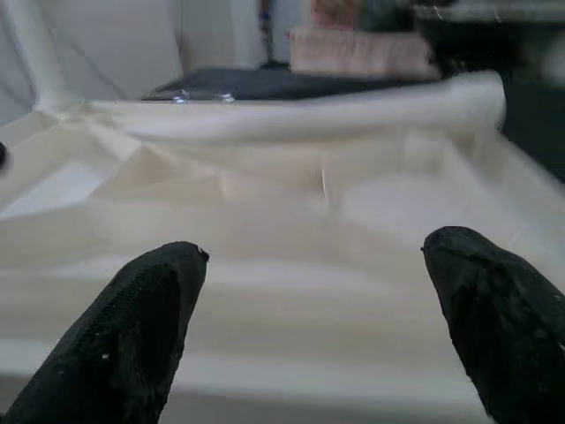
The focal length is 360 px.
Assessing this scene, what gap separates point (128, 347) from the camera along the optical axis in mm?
65

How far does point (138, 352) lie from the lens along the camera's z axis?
0.067 metres

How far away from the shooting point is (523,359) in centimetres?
6.3

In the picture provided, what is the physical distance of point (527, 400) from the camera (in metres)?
0.062

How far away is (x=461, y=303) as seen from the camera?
8.1 centimetres

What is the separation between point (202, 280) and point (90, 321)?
0.126ft

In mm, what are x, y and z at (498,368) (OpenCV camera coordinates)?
(42, 31, 69)

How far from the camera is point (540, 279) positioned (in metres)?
0.068

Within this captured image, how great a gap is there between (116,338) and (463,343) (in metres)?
0.073

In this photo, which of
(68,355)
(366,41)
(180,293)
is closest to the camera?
(68,355)

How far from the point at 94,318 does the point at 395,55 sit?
1158 millimetres

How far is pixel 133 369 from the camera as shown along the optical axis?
0.065 m

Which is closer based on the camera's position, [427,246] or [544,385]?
[544,385]

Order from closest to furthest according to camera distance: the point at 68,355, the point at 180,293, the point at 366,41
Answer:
the point at 68,355, the point at 180,293, the point at 366,41

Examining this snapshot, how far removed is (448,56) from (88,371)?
43.22 inches

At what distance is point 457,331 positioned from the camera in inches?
3.28

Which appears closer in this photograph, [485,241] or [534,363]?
[534,363]

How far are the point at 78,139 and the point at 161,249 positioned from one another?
0.325 m

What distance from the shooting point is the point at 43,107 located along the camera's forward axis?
34.9 centimetres

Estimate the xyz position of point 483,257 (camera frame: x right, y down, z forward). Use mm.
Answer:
(43, 11, 75)

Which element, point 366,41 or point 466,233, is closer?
point 466,233

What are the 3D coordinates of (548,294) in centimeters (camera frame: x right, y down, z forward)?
(4.9, 1.6, 6.5)

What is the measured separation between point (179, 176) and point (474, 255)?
251 millimetres
